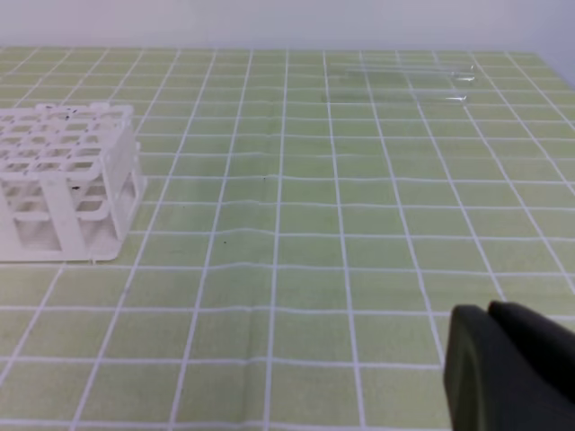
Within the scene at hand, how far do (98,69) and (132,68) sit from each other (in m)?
0.04

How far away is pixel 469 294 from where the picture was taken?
341 mm

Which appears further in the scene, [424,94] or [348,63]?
[348,63]

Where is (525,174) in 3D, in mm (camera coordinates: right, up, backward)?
(206, 48, -459)

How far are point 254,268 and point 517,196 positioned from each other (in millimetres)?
222

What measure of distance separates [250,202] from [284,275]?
9.1 cm

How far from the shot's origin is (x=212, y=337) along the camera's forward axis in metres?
0.31

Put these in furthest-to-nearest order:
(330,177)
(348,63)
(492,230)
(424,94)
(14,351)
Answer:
(348,63)
(424,94)
(330,177)
(492,230)
(14,351)

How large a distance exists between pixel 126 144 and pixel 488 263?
26.4 centimetres

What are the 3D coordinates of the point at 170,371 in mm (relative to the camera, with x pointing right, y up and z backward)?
(-57, -74, -292)

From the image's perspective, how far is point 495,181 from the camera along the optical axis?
1.480 feet

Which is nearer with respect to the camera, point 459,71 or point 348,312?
point 348,312

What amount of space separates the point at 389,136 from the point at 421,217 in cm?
13.5

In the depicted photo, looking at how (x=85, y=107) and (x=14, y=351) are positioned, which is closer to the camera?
(x=14, y=351)

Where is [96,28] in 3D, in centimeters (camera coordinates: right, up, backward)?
(-23.9, 26.8, -72.7)

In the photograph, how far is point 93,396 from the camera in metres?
0.28

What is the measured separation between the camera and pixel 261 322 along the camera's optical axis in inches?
12.65

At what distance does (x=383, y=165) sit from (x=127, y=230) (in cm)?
22.2

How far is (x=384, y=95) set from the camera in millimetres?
600

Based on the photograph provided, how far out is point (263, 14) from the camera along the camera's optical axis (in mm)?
714

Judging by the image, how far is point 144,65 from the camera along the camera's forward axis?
2.224ft

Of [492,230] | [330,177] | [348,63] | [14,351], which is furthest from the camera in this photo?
[348,63]

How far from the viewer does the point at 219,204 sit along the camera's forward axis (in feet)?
1.39
